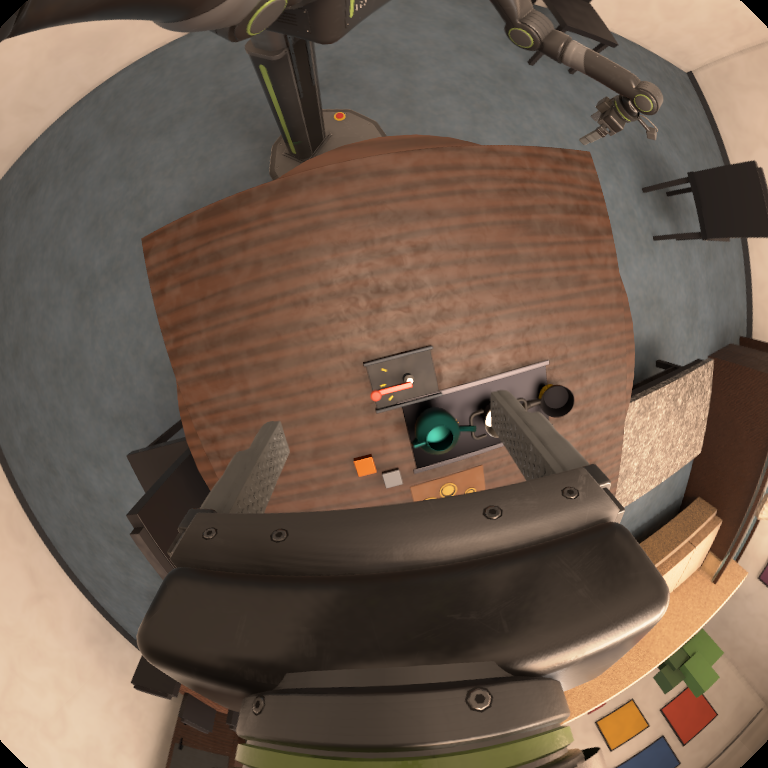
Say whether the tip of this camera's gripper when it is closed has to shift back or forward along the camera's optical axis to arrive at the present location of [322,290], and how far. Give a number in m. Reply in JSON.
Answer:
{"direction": "forward", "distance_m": 0.533}

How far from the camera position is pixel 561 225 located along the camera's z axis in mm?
705

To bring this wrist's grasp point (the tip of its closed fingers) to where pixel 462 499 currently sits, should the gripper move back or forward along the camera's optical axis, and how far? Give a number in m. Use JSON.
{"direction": "back", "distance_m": 0.091}

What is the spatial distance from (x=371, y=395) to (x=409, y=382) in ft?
0.297

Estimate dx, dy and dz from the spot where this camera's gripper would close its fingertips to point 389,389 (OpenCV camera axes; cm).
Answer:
(1.1, -0.8, 53.8)

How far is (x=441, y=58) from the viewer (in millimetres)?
1103

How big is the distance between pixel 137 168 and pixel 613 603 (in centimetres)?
217.6

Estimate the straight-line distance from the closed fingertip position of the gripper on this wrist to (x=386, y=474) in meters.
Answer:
0.687

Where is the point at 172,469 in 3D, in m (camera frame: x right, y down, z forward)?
(-0.651, 0.263, 0.797)

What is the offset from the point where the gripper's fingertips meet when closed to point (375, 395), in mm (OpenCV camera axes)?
(-20, 4, 522)

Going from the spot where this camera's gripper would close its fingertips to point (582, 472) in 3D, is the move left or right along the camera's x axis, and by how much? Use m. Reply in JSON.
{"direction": "right", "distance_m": 0.051}

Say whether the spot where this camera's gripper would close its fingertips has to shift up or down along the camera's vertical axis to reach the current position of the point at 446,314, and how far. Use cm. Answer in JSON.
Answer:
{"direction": "up", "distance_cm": 18.9}

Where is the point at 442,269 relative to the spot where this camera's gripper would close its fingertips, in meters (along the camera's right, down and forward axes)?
(0.138, -0.294, 0.548)

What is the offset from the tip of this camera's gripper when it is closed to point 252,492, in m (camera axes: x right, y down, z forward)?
(-0.054, 0.023, -0.048)

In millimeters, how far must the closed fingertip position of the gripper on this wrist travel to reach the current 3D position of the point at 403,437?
660

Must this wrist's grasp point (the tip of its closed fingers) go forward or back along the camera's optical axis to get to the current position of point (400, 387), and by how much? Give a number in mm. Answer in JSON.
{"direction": "forward", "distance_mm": 540}

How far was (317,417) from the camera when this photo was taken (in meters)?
0.772

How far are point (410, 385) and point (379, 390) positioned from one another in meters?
0.070

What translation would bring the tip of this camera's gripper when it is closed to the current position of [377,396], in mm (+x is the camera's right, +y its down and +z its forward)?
(-16, 6, 523)

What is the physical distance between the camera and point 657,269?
155.8 cm
